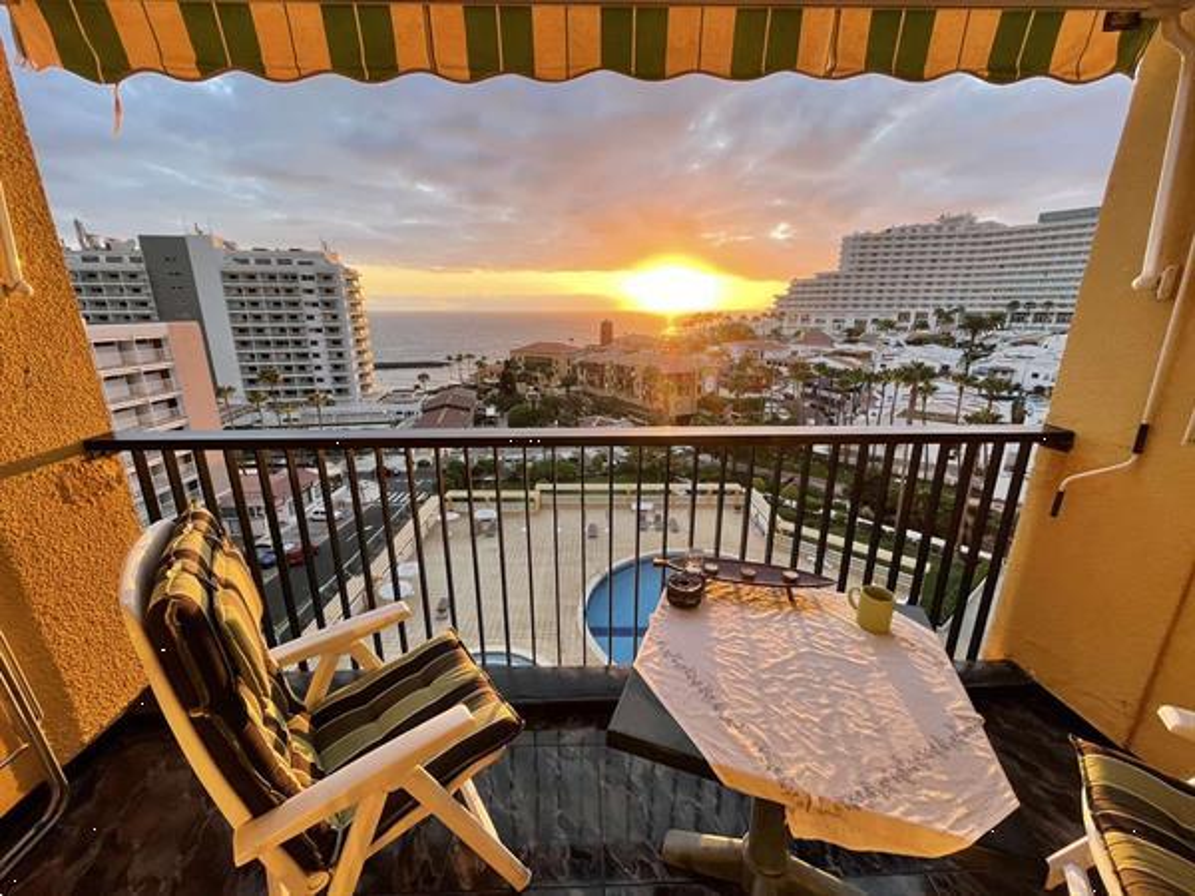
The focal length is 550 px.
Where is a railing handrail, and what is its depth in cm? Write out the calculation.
Position in the image: (570, 441)
Endpoints: (84, 441), (1072, 433)
Span in the image = √((1072 − 84)² + (441 − 433)²) = 988 px
Actual span ≈ 283.6 cm
Distance = focal length × actual span / span in the image = 550 × 283.6 / 988 = 157.9 cm
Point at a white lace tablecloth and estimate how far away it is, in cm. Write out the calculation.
Position in the image: (827, 719)
Endpoints: (652, 620), (1006, 815)
Span in the image = √((1006 − 652)² + (815 − 620)²) = 404 px
Actual span ≈ 73.7 cm
Distance = focal length × actual span / span in the image = 550 × 73.7 / 404 = 100.3 cm
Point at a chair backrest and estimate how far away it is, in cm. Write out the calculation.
Position in the image: (220, 673)
Endpoints: (160, 522), (303, 869)
Span in the image = √((303 − 160)² + (869 − 522)²) = 375 px
Actual span ≈ 63.0 cm
Distance = focal length × actual span / span in the image = 550 × 63.0 / 375 = 92.4 cm
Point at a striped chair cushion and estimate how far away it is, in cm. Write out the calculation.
Position in the image: (273, 713)
Endpoints: (146, 610), (461, 777)
Span in the image = √((461 − 146)² + (777 − 610)²) = 357 px
Actual span ≈ 68.4 cm
Distance = focal length × actual span / span in the image = 550 × 68.4 / 357 = 105.4 cm
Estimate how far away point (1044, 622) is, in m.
1.808
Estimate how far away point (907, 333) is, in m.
2.405
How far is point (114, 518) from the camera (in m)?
1.654
